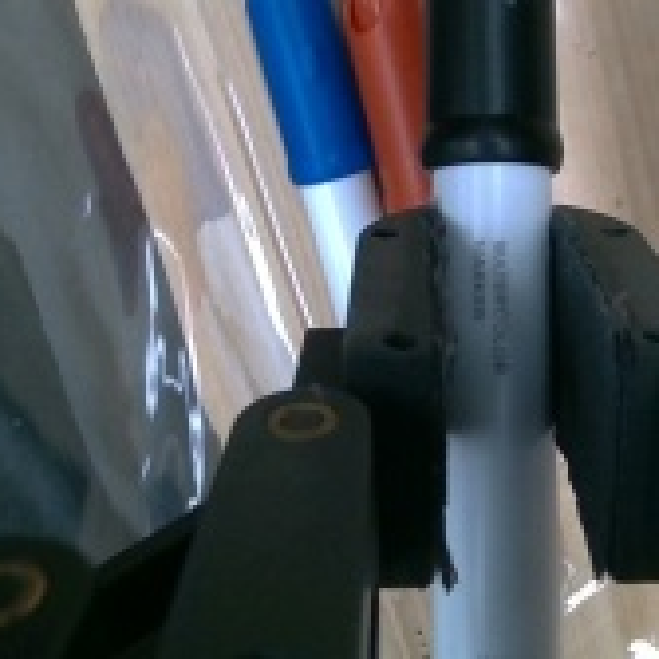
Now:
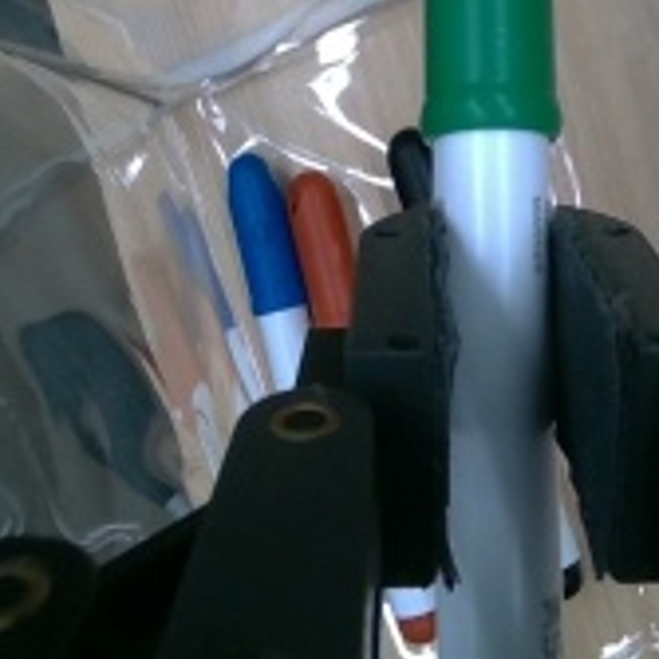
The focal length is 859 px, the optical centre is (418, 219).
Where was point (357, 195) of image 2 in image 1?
hidden
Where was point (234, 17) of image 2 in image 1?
out of view
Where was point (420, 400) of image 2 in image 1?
on the gripper
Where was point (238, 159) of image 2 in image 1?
out of view
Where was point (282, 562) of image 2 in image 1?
on the gripper
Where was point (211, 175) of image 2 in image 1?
out of view
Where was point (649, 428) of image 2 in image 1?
on the gripper
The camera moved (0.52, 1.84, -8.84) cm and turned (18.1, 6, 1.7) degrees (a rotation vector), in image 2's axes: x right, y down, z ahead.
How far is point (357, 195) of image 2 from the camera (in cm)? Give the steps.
In image 1: hidden, so can't triangulate
Depth ≈ 25.4 cm
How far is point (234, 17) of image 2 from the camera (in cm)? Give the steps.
In image 1: out of view, so can't triangulate
Depth ≈ 26.2 cm
